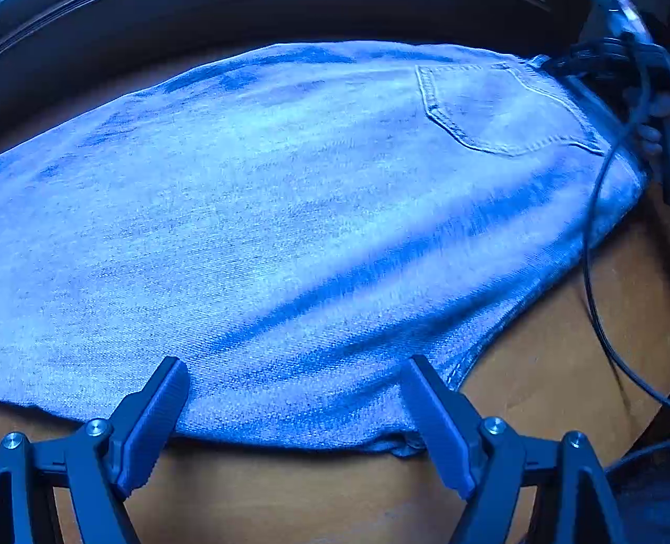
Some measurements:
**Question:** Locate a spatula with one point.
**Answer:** Spatula not visible

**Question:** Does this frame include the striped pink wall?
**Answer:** No

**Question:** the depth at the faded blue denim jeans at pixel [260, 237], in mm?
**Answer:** 150

